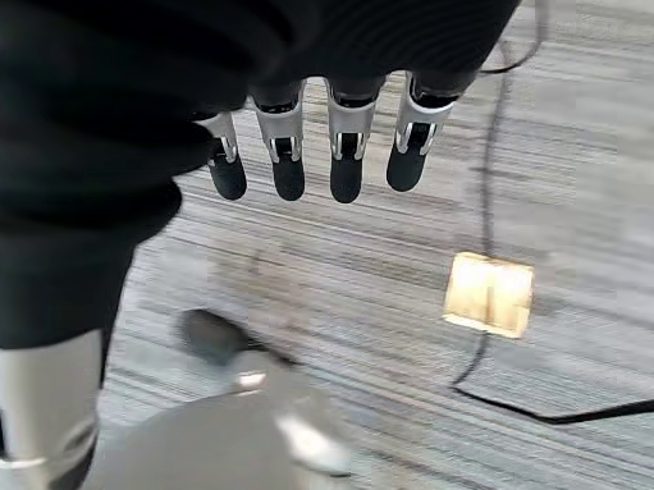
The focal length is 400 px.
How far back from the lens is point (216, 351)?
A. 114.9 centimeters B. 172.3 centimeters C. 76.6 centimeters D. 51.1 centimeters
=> D.
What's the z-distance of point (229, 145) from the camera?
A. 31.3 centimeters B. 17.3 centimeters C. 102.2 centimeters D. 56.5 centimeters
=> B.
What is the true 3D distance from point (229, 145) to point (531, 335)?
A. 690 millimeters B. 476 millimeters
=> B.
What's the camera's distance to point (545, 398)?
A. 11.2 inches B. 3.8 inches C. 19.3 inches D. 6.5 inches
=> C.
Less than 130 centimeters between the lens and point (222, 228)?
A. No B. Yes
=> B.
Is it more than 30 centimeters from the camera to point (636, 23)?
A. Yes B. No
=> A.
